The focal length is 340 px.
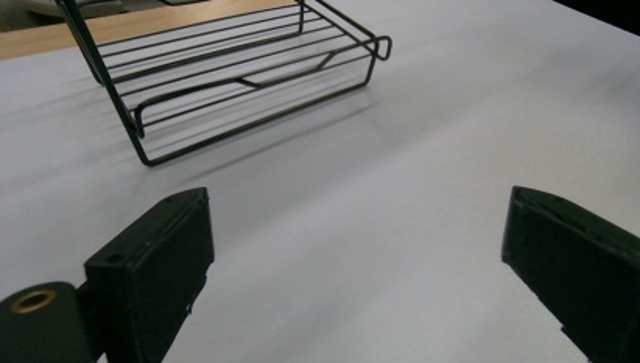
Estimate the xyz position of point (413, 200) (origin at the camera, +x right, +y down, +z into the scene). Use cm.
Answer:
(6.3, 1.3, 22.7)

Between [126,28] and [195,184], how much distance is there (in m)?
0.26

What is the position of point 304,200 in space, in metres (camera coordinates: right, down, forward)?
(-0.010, 0.012, 0.219)

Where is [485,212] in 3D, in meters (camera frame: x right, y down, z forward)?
(0.111, 0.021, 0.226)

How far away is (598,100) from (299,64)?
0.30 meters

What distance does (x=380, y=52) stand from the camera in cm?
35.6

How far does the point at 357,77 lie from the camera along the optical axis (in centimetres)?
32.0

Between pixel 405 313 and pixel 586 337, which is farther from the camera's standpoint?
pixel 405 313

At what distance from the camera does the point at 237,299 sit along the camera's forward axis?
17.3 cm

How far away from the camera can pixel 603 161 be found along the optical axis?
0.27m

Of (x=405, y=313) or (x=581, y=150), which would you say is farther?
(x=581, y=150)

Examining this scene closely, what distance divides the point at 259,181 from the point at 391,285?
106mm

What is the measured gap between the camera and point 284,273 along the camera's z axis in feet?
0.60

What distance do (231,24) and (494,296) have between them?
0.35 m

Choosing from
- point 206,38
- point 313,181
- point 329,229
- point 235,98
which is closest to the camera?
point 329,229

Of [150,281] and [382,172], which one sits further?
[382,172]

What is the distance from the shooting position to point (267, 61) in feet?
1.06

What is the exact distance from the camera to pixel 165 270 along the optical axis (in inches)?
2.71

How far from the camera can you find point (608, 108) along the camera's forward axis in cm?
32.8

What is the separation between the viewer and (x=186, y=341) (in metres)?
0.16

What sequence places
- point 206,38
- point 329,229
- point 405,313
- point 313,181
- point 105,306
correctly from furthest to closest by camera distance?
point 206,38 > point 313,181 > point 329,229 > point 405,313 > point 105,306

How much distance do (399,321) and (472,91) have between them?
0.798 ft

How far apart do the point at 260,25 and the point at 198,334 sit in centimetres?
31.9
